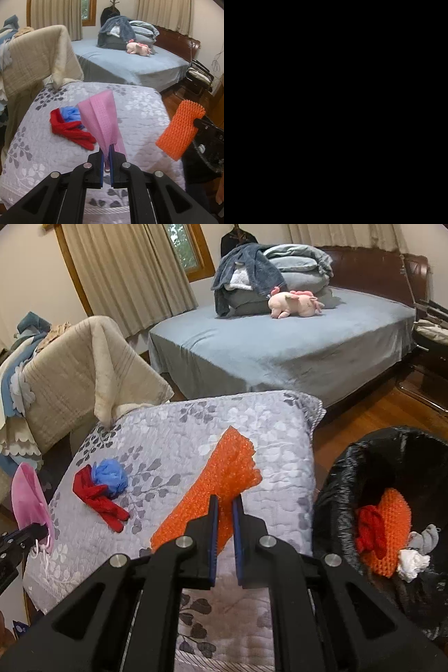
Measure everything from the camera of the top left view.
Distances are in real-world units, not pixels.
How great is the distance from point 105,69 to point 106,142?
77.8cm

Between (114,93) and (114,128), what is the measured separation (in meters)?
0.35

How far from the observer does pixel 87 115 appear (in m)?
0.10

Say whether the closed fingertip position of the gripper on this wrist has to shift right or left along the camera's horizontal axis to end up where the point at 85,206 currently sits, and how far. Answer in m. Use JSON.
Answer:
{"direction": "left", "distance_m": 0.050}

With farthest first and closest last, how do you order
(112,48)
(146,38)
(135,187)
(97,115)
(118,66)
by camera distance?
1. (112,48)
2. (146,38)
3. (118,66)
4. (97,115)
5. (135,187)

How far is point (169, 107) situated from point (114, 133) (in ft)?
4.41

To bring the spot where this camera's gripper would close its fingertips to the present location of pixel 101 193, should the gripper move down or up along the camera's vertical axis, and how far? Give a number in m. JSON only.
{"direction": "down", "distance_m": 0.148}

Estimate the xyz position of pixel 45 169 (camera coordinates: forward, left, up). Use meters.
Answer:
(0.211, 0.177, -0.151)

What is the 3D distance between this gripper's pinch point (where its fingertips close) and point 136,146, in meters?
0.19

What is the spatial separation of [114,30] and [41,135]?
1428 millimetres

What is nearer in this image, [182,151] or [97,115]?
[97,115]

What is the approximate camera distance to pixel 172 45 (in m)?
1.72

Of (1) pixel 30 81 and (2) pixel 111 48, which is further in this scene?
(2) pixel 111 48

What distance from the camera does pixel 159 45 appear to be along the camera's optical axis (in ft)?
6.46

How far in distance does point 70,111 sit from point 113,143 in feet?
0.81

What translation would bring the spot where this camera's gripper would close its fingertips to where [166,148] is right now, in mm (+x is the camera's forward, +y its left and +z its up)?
(58, -119, -32)

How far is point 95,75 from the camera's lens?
3.038 feet

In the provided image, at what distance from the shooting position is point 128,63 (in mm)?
822

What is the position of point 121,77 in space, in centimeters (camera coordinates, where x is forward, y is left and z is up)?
(69.7, -6.7, 24.1)

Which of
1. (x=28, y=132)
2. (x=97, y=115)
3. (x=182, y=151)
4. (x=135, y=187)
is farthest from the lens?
(x=28, y=132)

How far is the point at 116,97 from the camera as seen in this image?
0.43m

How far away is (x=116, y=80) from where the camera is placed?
0.74 m

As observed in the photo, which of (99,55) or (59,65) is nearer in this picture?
(59,65)

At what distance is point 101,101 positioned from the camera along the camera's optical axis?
0.343ft

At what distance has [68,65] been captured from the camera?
51.9cm

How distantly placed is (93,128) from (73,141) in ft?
0.71

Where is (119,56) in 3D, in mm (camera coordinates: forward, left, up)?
(979, -81, 573)
